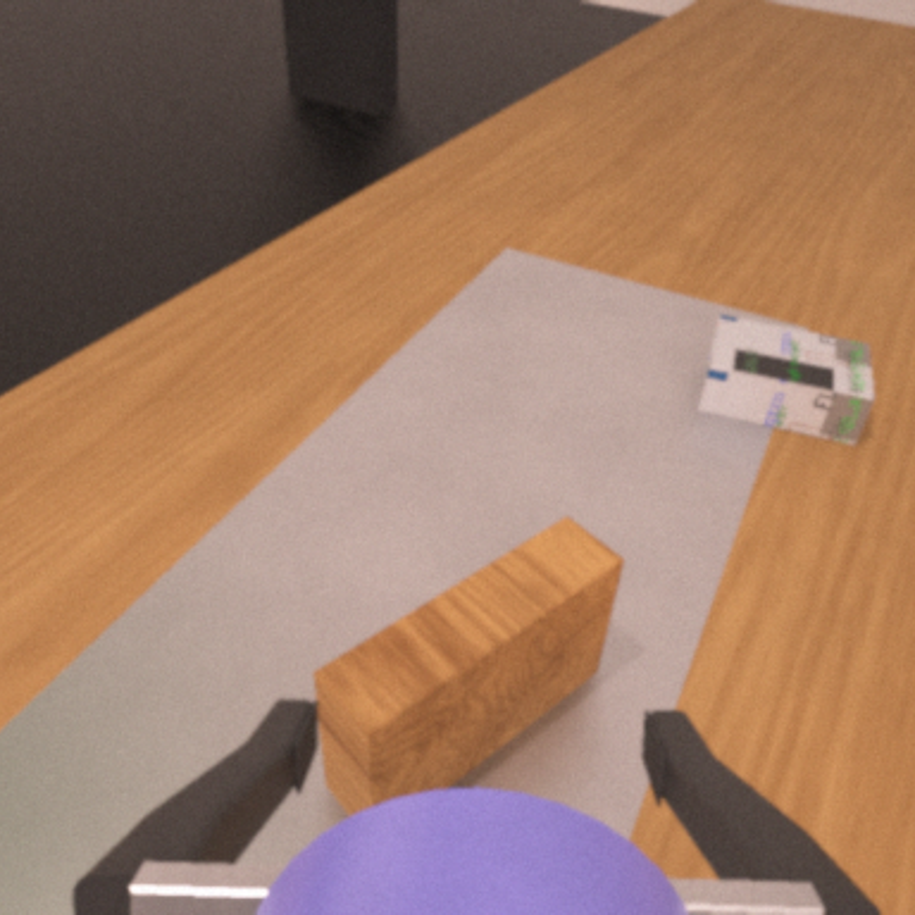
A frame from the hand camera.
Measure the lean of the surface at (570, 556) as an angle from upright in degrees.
About 90 degrees

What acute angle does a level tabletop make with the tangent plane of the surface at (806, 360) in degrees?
About 0 degrees

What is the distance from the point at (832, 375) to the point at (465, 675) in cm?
About 28.4cm

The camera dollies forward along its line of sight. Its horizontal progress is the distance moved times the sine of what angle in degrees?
About 50 degrees

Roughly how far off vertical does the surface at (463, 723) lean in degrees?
About 0 degrees

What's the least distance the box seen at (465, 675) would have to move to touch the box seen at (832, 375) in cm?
About 17.6cm

